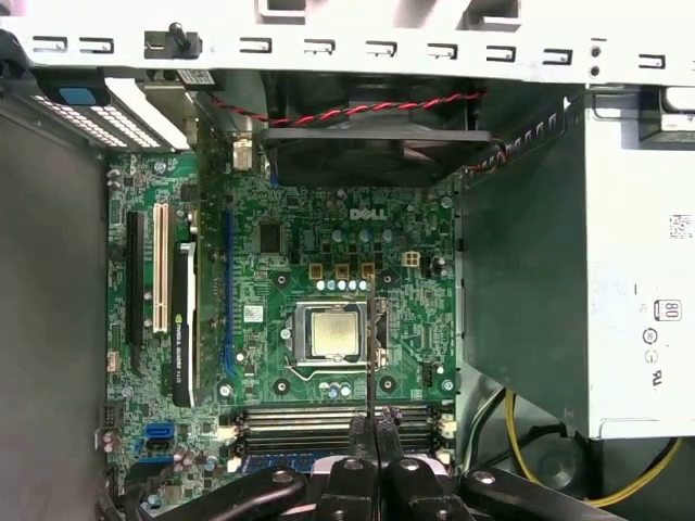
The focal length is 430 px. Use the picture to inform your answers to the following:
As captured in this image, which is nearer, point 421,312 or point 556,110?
point 556,110

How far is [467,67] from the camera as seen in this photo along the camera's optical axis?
15.5 cm

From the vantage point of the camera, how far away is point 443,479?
112 mm

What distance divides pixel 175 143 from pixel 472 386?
0.27 metres

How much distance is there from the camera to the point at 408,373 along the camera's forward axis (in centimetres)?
31.0

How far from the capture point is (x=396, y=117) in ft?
0.54

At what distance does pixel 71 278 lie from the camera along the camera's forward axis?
0.26 meters

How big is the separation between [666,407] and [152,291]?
11.46 inches

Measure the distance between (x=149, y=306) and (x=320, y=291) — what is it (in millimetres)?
118

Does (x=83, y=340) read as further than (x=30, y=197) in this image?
Yes

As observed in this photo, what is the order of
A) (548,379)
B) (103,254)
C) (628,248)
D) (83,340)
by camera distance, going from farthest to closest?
(103,254) > (83,340) > (548,379) > (628,248)

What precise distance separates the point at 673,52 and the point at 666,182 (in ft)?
0.16

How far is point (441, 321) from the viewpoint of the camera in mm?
313

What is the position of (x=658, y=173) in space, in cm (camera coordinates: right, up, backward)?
(12.9, 3.9, -17.6)

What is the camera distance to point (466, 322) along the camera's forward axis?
1.039 ft

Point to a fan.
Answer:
[369, 147]

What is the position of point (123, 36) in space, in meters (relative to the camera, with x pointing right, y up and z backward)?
(-0.076, 0.079, -0.145)

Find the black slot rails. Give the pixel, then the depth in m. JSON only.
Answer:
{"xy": [338, 424], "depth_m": 0.302}

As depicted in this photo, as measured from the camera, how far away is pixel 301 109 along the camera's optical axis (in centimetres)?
16.7

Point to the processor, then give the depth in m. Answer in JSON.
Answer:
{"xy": [331, 331], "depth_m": 0.301}
